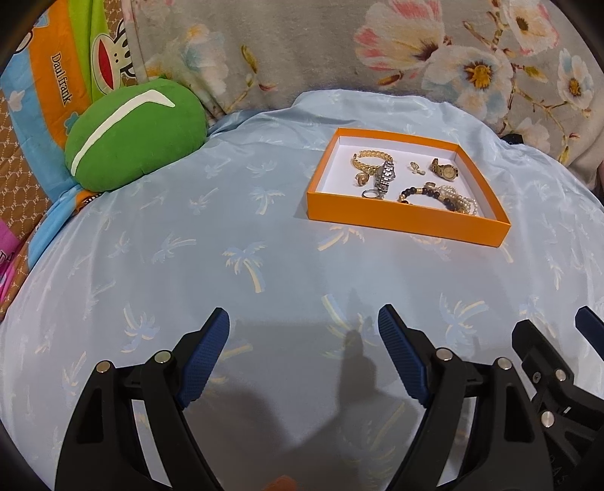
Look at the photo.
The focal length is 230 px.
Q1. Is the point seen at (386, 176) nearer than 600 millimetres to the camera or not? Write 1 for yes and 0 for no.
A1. 1

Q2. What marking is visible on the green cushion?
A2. A curved white stripe.

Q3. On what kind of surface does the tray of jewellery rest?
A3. It rests on a pale blue fabric printed with palm trees.

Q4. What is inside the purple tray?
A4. The tray is orange; it holds jewellery.

